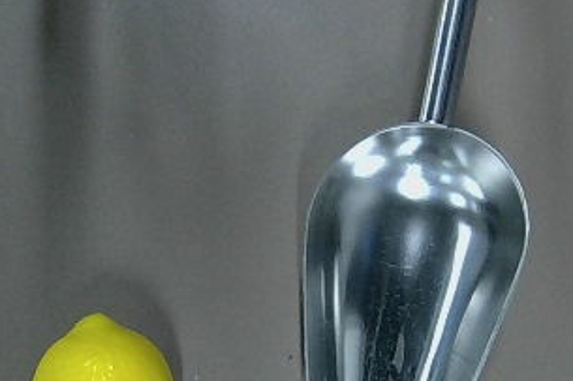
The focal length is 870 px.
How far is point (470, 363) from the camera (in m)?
0.394
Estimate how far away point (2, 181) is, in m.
0.413
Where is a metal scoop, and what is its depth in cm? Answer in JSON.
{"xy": [416, 226], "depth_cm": 38.2}
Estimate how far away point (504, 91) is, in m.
0.420
